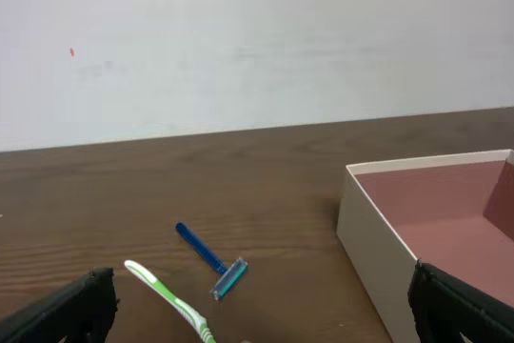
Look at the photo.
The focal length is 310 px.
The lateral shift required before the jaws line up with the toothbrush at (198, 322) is 49 millimetres to the left.
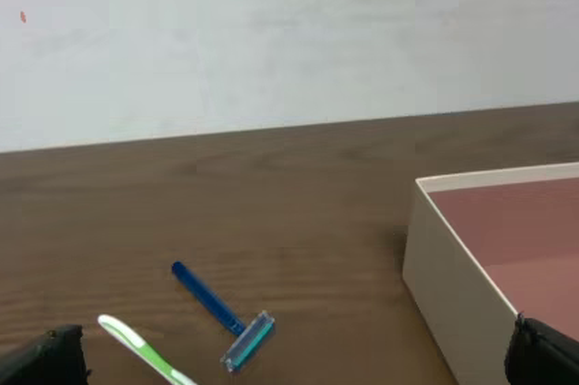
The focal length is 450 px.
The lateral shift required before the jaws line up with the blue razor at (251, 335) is 25 millimetres to the left.
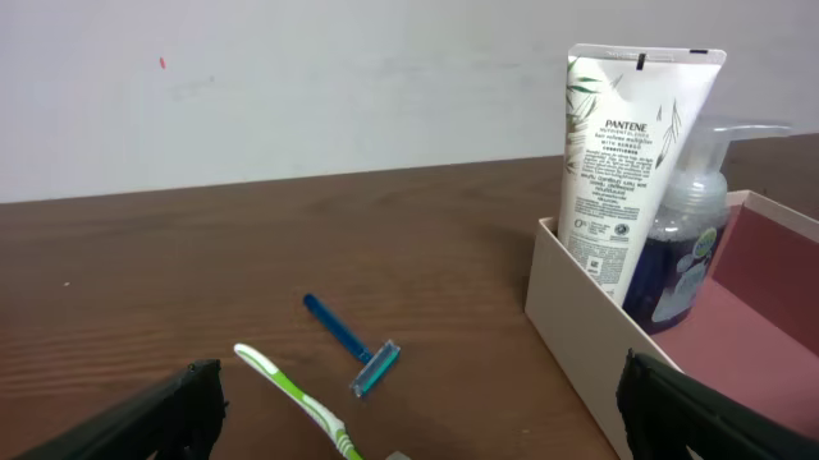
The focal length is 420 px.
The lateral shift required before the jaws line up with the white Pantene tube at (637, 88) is 123 millimetres to the right.
